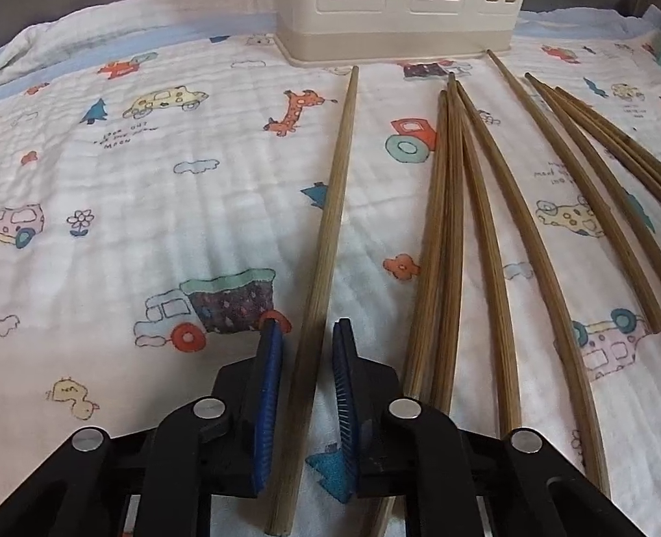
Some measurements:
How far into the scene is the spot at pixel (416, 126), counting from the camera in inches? 7.9 inches
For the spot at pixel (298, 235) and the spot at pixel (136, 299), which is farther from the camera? The spot at pixel (298, 235)
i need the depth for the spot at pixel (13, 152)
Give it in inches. 6.8 inches
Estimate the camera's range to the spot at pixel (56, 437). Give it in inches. 4.0 inches
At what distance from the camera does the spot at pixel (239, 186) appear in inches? 6.6 inches
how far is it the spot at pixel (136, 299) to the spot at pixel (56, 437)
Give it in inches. 2.3 inches
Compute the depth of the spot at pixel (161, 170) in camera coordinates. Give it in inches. 6.7 inches
